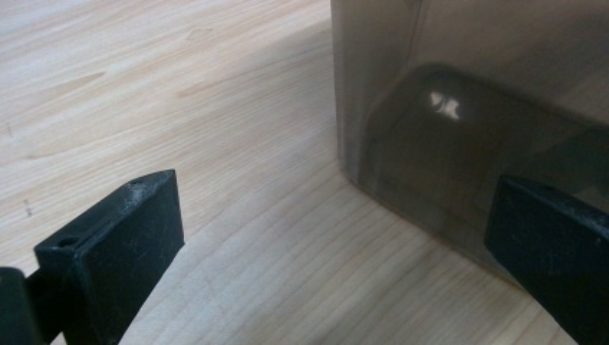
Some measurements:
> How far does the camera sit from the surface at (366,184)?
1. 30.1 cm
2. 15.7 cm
2
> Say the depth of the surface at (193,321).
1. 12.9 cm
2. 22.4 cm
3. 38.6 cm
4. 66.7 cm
1
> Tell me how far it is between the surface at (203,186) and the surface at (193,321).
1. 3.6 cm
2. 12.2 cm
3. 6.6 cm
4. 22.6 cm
3
